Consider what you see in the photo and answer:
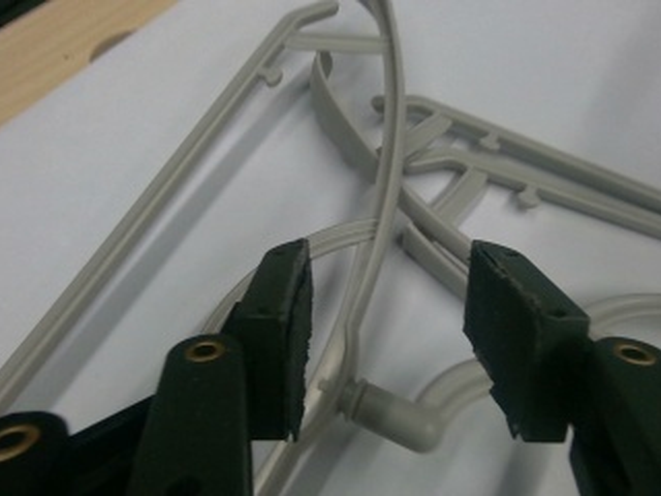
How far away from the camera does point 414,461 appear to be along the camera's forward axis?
15.2cm

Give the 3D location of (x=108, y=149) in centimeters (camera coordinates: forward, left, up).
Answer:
(22.3, 10.8, 4.8)

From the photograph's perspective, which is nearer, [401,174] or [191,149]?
[401,174]

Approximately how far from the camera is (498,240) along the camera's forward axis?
0.196 meters

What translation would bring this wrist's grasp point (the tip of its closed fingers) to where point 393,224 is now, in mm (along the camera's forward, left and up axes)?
(79, -12, 18)

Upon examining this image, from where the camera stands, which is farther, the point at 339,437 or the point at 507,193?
the point at 507,193

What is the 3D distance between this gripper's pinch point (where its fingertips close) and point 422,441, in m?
0.052

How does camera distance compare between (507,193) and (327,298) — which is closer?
(327,298)

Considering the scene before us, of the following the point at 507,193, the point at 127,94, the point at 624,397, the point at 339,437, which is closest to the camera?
the point at 624,397

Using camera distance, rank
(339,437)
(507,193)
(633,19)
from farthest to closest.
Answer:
1. (633,19)
2. (507,193)
3. (339,437)

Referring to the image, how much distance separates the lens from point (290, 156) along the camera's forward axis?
22.0 centimetres

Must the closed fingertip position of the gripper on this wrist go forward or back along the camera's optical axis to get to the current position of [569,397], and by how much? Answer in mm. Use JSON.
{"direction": "back", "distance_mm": 40}

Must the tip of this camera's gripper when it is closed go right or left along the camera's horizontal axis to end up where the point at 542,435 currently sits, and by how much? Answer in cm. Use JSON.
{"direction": "right", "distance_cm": 2.2}

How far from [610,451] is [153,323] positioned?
0.521 feet

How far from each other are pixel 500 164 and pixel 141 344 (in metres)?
0.175

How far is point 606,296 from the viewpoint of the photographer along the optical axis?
182mm

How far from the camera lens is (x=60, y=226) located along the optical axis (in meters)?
0.200

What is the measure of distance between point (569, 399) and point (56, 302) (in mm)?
185

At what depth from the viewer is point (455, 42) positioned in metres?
0.264

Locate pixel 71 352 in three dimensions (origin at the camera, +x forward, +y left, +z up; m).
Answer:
(0.172, 0.097, -0.039)

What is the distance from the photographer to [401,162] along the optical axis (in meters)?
0.200

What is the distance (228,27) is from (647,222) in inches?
9.83

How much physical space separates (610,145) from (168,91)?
0.234m

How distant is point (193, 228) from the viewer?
0.199 m

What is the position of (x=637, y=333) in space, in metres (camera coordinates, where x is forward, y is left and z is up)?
(0.174, -0.124, -0.035)

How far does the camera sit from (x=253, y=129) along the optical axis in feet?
0.751
